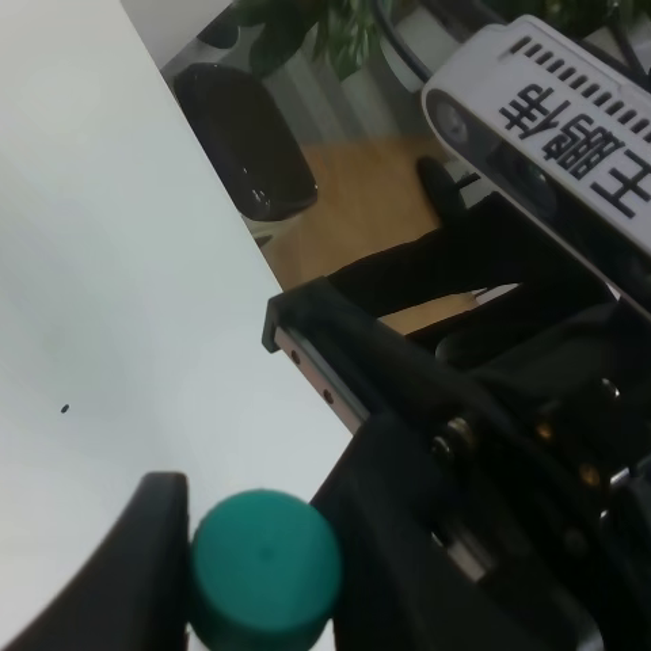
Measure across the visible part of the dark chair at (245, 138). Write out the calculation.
Physical span: about 26.1 cm
Endpoints: (202, 62), (292, 219)
Span in the image = sqrt((292 - 202)^2 + (219 - 62)^2) = 181 px
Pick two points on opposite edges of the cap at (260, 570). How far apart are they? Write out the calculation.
Physical span: about 1.8 cm
Endpoints: (191, 570), (341, 570)
Span in the image = 341 - 191 = 150 px
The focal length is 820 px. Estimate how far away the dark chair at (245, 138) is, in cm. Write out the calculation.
Distance = focal length * physical span / span in the image = 820 * 26.1 / 181 = 118.2 cm
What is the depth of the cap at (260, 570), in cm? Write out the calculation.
Distance = focal length * physical span / span in the image = 820 * 1.8 / 150 = 9.8 cm
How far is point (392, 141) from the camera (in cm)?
317.3
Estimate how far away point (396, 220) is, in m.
2.82
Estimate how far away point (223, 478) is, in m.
0.55
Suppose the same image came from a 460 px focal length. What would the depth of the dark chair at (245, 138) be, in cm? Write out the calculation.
Distance = focal length * physical span / span in the image = 460 * 26.1 / 181 = 66.3 cm
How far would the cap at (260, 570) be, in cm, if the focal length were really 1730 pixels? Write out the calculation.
Distance = focal length * physical span / span in the image = 1730 * 1.8 / 150 = 20.8 cm
